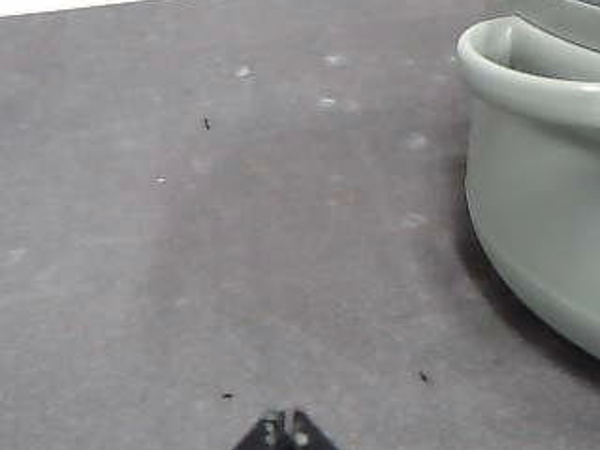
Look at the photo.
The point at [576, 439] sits 28.0 cm from the camera.
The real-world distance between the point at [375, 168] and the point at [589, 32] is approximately 21.5 cm.
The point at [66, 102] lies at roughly 56.8 cm from the camera.
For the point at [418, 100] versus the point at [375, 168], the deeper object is the point at [418, 100].
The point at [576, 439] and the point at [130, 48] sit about 47.6 cm from each other.
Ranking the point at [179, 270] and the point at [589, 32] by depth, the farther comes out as the point at [179, 270].
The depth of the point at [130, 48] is 65.0 cm.
